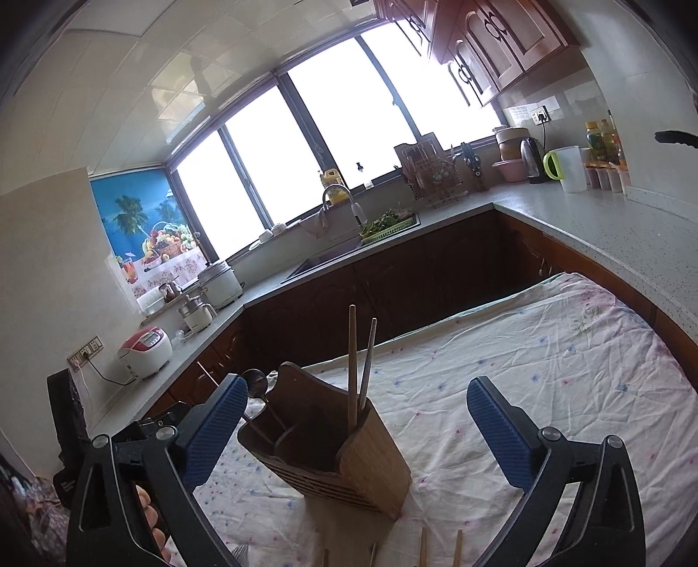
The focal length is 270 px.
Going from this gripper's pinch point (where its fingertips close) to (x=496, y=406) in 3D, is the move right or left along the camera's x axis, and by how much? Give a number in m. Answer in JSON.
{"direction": "right", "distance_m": 0.052}

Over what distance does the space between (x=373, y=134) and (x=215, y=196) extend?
55.66 inches

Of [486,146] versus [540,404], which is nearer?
[540,404]

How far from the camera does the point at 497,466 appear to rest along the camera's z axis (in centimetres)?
21.5

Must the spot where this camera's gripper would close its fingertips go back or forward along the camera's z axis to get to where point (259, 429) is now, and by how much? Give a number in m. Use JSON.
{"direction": "forward", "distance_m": 0.130}

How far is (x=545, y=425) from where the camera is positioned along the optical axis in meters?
0.220

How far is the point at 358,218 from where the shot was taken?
1.546 m

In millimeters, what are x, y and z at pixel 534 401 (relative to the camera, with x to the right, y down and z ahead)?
(219, 124, 257)

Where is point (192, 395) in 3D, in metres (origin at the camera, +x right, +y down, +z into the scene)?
(-0.717, 0.423, 0.974)

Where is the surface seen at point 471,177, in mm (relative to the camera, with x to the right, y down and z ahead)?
(656, -686, 1298)

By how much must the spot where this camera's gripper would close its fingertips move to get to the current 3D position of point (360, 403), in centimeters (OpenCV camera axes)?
(0.3, 4.8, 7.8)

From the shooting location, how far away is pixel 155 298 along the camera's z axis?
1.453m

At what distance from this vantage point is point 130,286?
1.280m

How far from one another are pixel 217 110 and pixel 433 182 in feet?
6.088

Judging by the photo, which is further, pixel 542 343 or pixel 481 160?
pixel 481 160

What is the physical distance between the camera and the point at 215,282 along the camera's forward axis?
1674 mm

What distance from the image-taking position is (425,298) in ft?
4.126

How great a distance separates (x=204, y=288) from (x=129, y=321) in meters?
0.603

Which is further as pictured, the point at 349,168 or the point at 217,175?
the point at 217,175

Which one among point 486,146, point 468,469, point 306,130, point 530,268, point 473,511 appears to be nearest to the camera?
point 473,511

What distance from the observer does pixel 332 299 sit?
135.2cm

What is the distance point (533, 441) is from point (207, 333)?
1.466 metres

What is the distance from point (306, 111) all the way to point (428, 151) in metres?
0.992

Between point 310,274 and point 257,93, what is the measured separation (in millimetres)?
1591

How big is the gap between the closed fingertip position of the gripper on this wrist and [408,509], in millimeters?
215

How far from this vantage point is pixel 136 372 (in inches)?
38.93

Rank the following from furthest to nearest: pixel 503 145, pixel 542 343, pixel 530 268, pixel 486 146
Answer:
pixel 486 146
pixel 503 145
pixel 530 268
pixel 542 343
